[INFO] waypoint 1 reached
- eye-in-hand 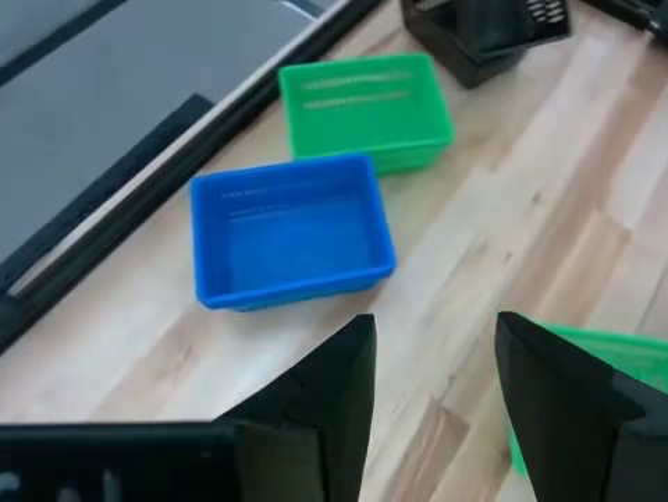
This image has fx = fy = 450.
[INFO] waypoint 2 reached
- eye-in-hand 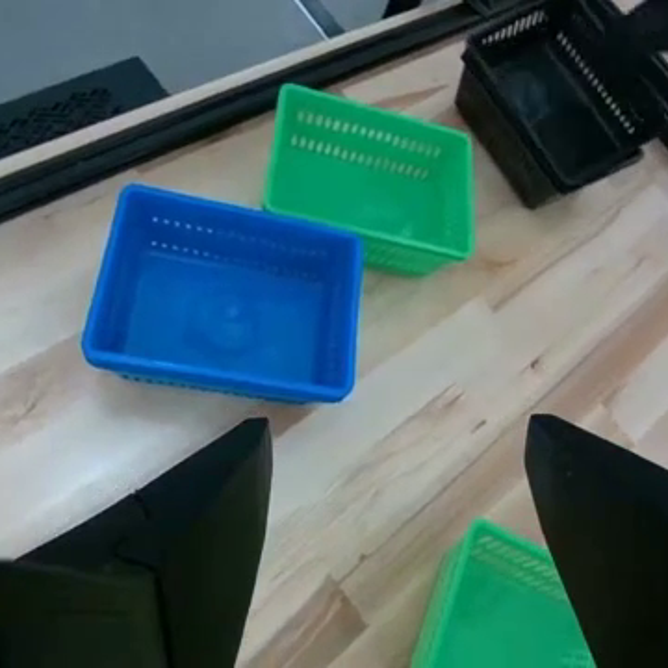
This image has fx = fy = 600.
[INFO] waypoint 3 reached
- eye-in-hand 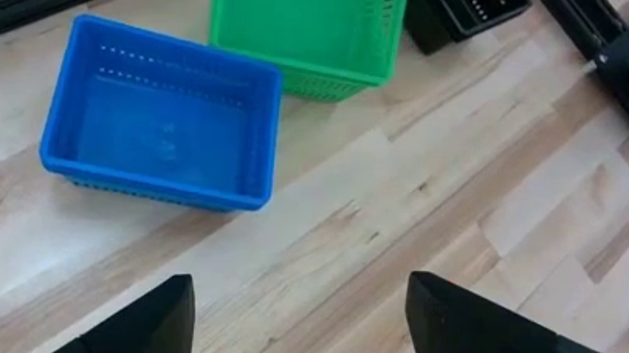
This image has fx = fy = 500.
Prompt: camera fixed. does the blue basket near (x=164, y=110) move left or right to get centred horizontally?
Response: right

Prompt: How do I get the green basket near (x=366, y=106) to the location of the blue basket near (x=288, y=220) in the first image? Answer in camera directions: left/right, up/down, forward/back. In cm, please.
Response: left by 7.1 cm, down by 13.2 cm, back by 6.4 cm

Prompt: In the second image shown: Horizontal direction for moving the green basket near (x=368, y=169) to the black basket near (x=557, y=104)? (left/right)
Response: right

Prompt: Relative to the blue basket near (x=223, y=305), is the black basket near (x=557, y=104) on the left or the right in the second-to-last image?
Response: right

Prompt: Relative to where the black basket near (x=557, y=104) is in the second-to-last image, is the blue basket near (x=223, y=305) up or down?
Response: down

